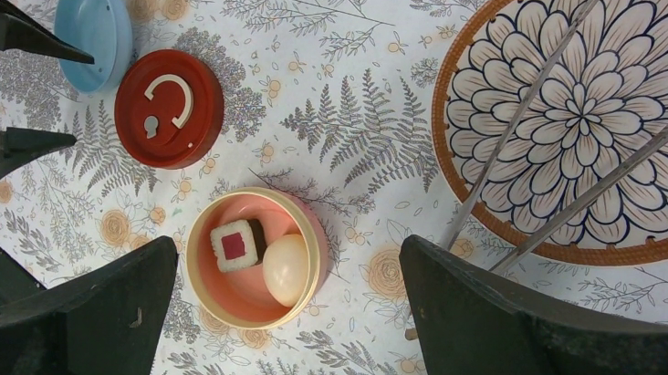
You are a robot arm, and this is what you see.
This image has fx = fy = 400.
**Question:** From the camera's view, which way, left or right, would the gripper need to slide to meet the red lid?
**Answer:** left

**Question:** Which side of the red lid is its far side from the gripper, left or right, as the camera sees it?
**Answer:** left

